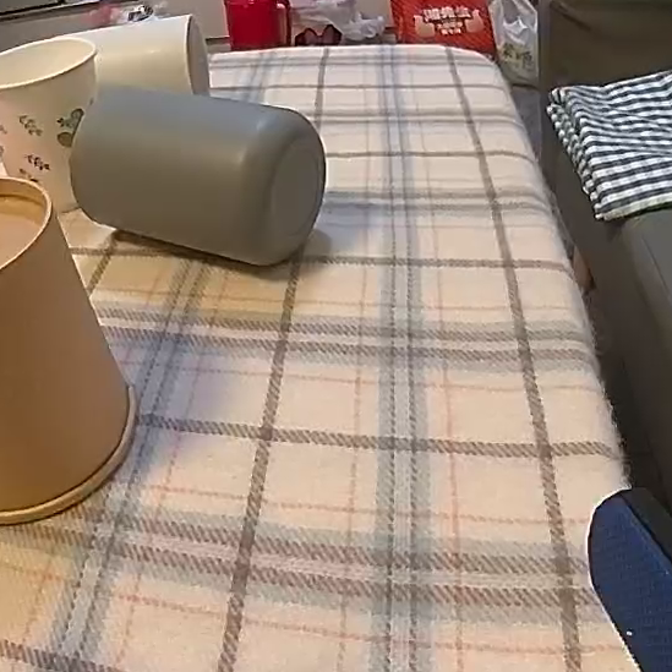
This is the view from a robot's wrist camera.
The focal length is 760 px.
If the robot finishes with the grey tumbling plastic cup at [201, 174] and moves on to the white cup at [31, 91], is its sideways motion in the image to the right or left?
left
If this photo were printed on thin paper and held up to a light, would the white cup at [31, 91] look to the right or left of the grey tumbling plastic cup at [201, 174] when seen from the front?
left
